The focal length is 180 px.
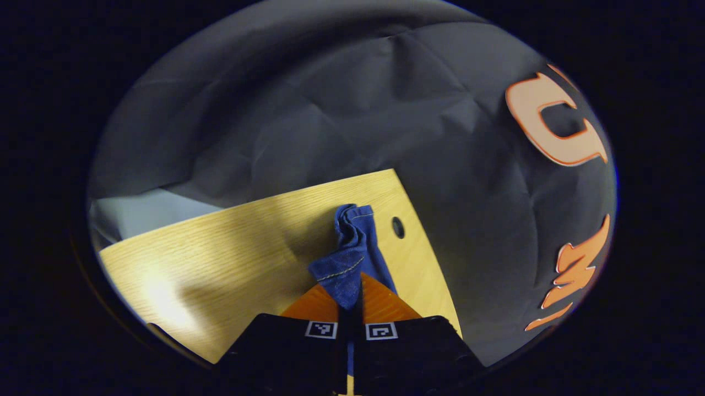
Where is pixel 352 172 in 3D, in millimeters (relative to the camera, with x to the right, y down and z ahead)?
(-2, -121, 606)

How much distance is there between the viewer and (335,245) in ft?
0.82

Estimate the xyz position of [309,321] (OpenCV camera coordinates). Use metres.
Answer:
(-0.021, 0.065, 0.066)

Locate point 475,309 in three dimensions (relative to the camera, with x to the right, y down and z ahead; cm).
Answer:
(50.3, 49.5, 46.2)

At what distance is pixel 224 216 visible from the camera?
155 millimetres

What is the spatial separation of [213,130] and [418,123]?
2.129ft

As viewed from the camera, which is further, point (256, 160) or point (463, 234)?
point (256, 160)

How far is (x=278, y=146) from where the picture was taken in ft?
1.82

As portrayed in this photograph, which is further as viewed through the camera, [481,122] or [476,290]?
[476,290]

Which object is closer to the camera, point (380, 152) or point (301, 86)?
point (301, 86)

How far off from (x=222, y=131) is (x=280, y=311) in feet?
2.04

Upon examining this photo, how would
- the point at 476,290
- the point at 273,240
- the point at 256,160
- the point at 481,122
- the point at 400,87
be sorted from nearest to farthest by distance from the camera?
the point at 273,240
the point at 481,122
the point at 400,87
the point at 476,290
the point at 256,160

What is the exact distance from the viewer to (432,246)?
545mm

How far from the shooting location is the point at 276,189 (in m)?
0.70

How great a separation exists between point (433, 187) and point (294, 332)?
1.711ft

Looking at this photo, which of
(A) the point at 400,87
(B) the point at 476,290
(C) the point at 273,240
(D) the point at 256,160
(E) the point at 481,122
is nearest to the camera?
(C) the point at 273,240

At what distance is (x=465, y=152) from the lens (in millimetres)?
384

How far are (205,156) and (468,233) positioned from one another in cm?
99.3

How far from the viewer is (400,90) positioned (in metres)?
0.39

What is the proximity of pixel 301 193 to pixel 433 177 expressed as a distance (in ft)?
1.29

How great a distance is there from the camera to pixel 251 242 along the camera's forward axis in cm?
16.6

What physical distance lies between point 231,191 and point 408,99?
87.7cm

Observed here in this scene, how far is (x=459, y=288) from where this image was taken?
50.3 cm
